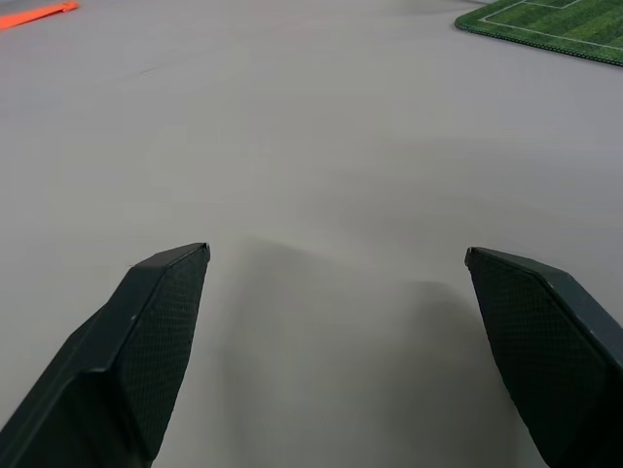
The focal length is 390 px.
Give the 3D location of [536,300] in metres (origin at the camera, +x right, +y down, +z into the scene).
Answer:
(0.042, 0.012, 0.071)

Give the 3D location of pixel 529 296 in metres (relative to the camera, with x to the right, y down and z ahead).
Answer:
(0.042, 0.012, 0.073)

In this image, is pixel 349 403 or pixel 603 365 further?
pixel 349 403

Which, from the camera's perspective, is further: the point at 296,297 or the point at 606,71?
the point at 606,71

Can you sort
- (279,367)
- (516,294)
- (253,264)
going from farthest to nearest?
(253,264)
(279,367)
(516,294)

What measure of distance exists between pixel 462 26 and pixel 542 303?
239 millimetres

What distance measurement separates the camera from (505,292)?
82 millimetres

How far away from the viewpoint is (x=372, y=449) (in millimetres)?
82

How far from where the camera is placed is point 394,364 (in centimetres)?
9.5

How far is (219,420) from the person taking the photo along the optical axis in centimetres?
8.9

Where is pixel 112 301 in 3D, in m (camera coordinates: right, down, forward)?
(-0.034, 0.011, 0.064)

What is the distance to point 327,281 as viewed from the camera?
0.12 meters

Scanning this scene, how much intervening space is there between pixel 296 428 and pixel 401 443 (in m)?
0.02

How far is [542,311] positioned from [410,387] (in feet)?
0.12

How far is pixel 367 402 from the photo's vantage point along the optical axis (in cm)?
9.0

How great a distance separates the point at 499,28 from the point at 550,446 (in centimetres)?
25.4

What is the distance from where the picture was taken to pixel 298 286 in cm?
11.5

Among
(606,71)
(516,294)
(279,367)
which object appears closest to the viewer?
(516,294)

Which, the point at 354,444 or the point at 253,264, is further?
the point at 253,264

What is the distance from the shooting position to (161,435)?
0.227 ft

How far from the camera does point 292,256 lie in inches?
4.83

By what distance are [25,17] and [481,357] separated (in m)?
0.47
